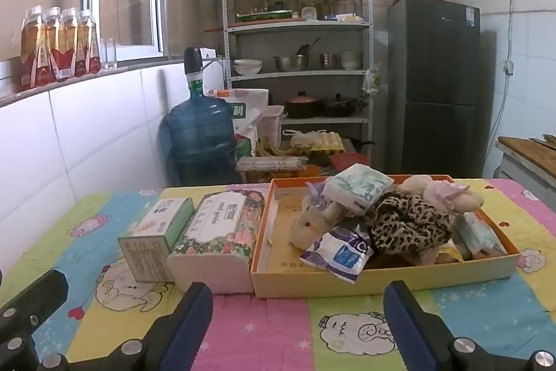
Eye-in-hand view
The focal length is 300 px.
> I need the actual distance from the blue-and-white soft pack seen at [340, 253] to the floral tissue pack seen at [218, 241], not the on-screen one. (Unit: m) No need to be exact.
0.12 m
> Jaw opening for the pale green-patterned pack seen at [360, 183]? (Unit: m) No need to be exact.
0.05 m
> Quick check: how far is the beige plush toy seen at [315, 221] from the pinkish plush seen at [444, 195]? (Unit: m) No need to be exact.
0.15 m
> What is the distance between the pale green-patterned pack seen at [360, 183] and the green-and-white box seen at [155, 236], measured point to point? (Unit: m) No need to be exact.
0.23 m
